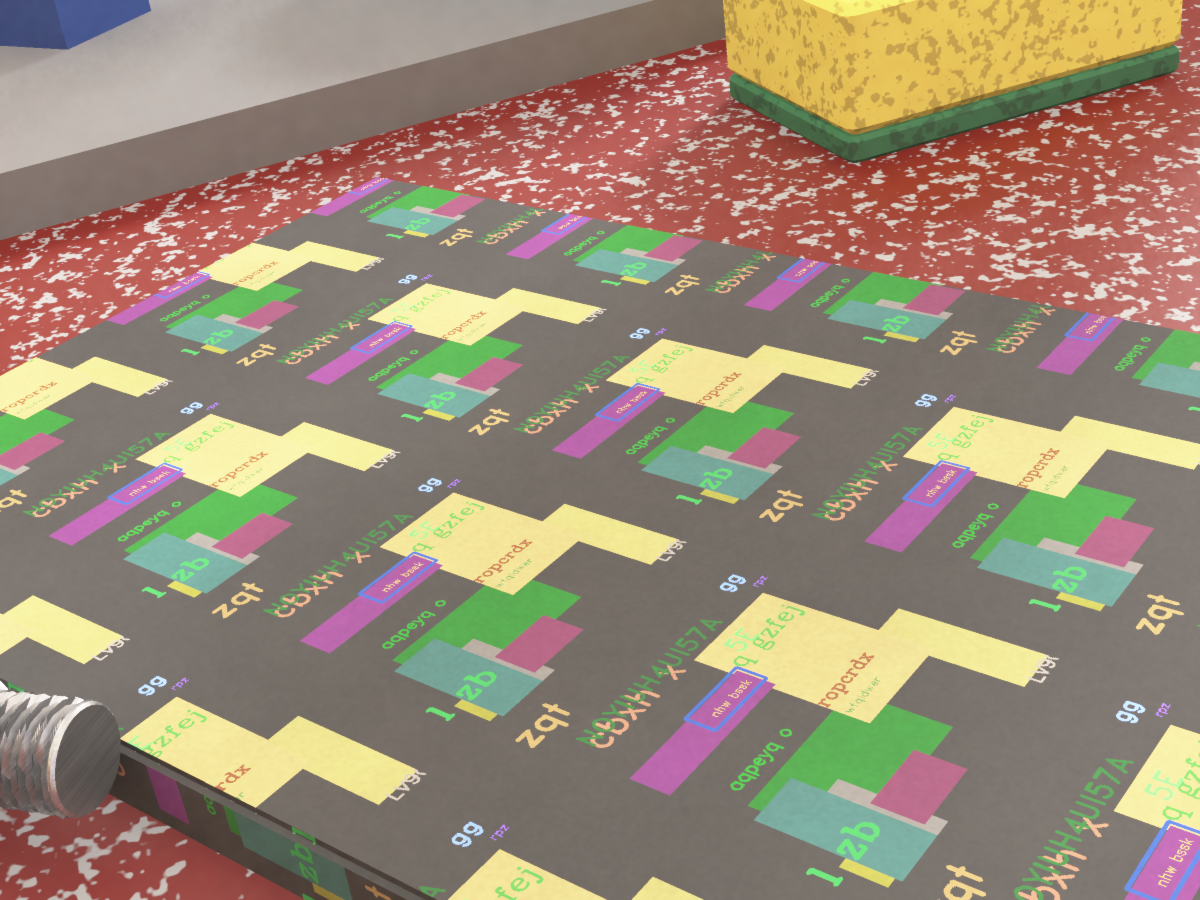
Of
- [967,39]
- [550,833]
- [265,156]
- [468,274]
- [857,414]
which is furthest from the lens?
[265,156]

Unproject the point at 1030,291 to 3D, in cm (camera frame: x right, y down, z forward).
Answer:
(7.7, -2.8, 30.5)

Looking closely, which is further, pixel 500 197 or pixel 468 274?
pixel 500 197

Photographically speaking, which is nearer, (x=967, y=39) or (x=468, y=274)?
(x=468, y=274)

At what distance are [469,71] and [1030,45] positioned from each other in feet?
0.45

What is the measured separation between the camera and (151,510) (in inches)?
9.97

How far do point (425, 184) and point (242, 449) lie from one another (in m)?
0.13

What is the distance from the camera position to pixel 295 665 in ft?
0.71

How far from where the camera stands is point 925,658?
20.3 cm

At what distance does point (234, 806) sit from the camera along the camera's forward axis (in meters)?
0.20

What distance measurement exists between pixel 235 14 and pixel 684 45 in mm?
126

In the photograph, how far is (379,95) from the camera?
1.356 feet

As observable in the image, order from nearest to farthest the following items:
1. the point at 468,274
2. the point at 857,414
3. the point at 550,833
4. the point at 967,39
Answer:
the point at 550,833 < the point at 857,414 < the point at 468,274 < the point at 967,39

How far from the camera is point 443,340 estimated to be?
0.956 ft

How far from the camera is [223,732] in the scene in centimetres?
20.6

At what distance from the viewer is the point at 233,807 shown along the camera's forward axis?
0.20 metres

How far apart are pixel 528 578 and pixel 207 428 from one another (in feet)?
0.24

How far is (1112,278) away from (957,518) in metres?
0.10

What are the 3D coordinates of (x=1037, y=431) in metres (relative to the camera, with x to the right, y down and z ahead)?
(0.063, -0.003, 0.244)

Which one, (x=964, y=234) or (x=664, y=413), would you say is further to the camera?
(x=964, y=234)

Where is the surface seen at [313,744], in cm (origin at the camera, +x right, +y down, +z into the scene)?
(-3.4, 3.5, 20.2)

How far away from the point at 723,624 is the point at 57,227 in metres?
0.23

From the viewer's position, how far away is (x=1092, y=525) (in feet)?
0.73
